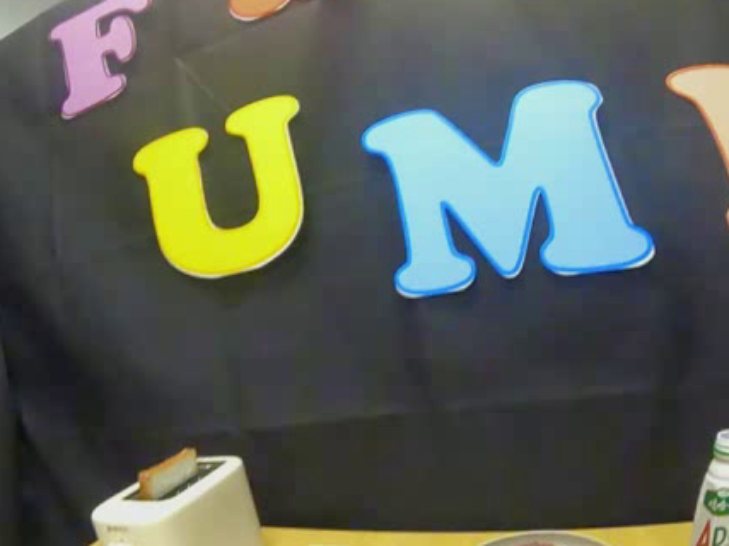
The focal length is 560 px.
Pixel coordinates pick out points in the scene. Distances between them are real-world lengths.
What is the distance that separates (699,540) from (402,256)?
555 millimetres

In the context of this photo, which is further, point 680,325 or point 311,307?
point 311,307

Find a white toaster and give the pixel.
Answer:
(180, 536)

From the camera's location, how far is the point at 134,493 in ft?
1.84

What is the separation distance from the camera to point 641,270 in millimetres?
685

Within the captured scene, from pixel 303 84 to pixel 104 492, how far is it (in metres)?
0.91

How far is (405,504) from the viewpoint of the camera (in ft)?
2.44

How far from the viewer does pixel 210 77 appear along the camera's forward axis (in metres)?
0.93

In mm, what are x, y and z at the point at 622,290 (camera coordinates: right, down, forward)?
(340, 5, 691)

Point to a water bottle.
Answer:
(716, 514)

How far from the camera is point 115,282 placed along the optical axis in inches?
36.51

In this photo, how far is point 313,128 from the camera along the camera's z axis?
0.86 metres

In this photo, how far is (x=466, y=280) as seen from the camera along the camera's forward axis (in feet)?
2.50

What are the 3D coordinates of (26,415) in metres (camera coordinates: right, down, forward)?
(-0.673, 0.297, 0.936)

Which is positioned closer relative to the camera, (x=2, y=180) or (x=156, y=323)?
(x=156, y=323)

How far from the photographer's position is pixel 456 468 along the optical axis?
73.0cm

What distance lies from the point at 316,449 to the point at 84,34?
109.5 cm

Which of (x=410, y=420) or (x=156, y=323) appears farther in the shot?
(x=156, y=323)

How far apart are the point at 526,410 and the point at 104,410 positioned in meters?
0.72
